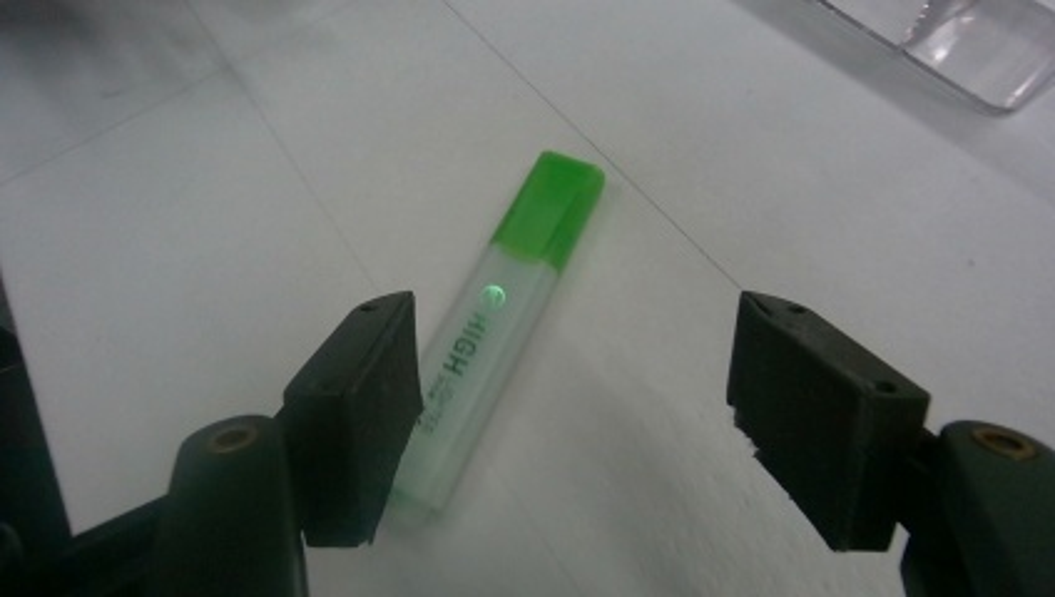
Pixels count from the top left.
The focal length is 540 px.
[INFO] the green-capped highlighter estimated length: 4.5 inches
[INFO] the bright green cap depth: 6.5 inches
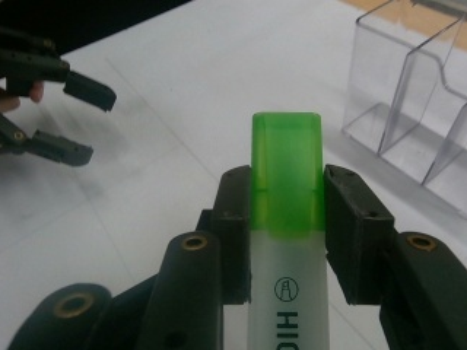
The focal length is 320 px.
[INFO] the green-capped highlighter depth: 3.3 inches
